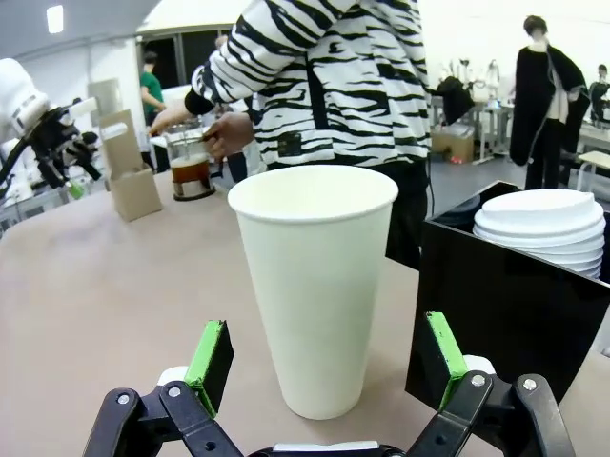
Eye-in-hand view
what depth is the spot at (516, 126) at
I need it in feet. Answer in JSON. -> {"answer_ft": 8.3}
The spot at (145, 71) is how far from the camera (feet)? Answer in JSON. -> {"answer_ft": 12.1}
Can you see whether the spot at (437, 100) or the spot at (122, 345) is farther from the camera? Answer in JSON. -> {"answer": "spot at (437, 100)"}
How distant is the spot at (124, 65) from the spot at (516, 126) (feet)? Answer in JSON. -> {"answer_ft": 19.6}
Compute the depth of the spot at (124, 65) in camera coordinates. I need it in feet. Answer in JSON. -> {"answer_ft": 16.4}
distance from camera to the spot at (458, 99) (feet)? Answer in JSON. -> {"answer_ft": 12.7}
